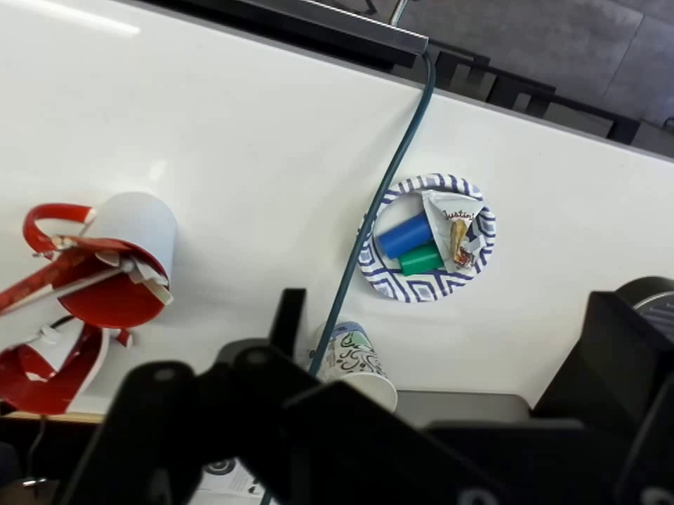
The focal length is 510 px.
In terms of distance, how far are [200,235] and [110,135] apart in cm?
12.7

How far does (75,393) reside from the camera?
0.501 meters

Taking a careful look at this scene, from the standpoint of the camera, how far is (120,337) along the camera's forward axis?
1.826 ft

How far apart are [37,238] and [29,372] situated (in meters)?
0.151

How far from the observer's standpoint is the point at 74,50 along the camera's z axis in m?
0.438

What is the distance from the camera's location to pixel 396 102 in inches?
19.47

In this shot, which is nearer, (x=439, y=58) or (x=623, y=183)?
(x=623, y=183)

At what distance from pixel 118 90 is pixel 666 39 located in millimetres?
1495

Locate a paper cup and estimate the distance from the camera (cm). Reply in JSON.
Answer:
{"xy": [352, 358], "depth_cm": 53.8}

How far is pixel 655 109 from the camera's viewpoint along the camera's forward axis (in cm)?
147.2

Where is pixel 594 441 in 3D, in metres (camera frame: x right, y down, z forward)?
(0.046, 0.034, 0.091)

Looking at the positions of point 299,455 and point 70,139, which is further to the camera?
point 70,139

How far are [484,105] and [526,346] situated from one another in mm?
332

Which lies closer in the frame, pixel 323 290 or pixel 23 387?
pixel 23 387

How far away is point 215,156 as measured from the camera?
0.498 metres

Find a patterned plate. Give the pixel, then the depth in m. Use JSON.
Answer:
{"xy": [418, 288], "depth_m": 0.574}

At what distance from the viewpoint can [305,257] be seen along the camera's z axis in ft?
1.863

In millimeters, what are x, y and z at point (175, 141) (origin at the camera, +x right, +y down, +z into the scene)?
(-151, -104, 486)

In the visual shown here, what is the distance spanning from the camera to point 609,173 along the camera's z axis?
565mm
